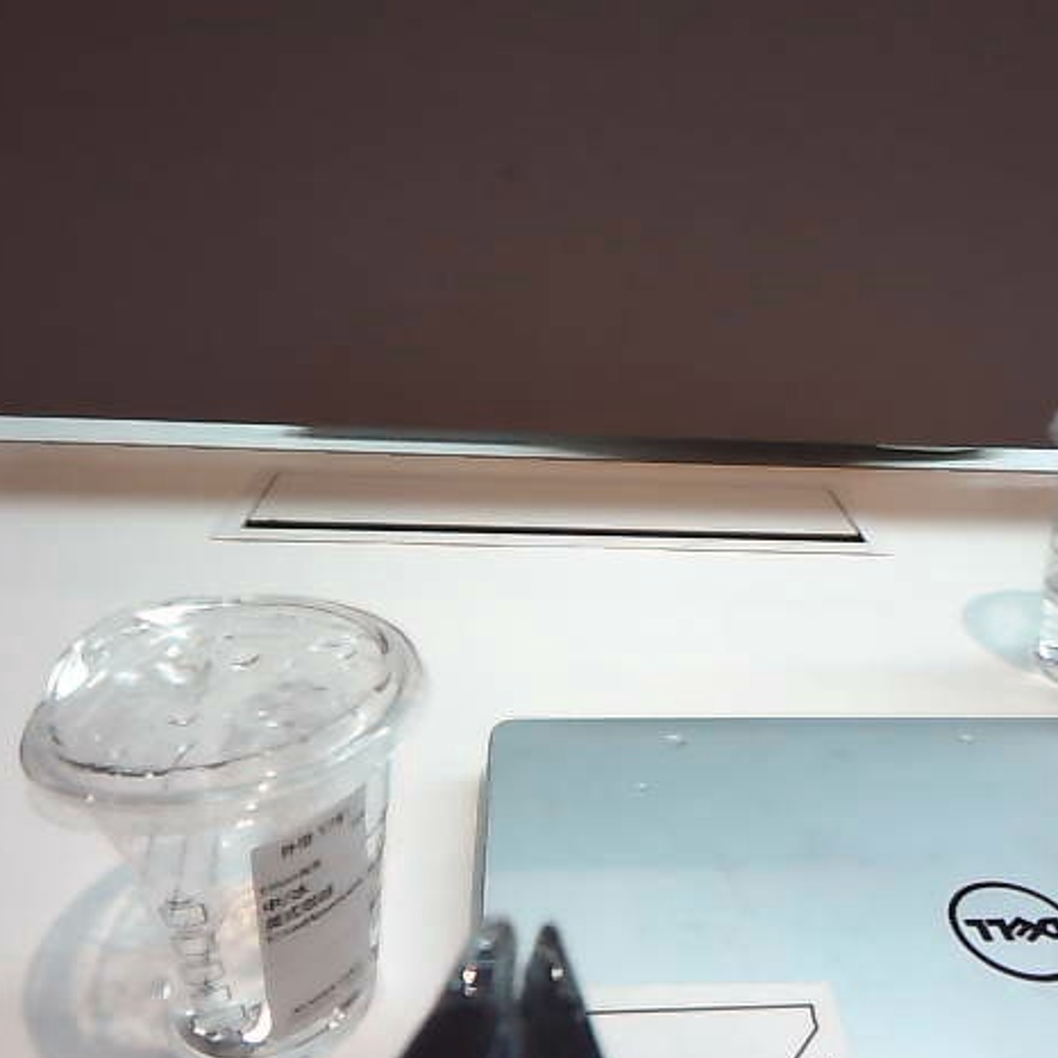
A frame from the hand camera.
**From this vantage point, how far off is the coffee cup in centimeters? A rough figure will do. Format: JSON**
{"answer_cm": 23}

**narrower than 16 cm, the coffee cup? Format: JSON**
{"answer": true}

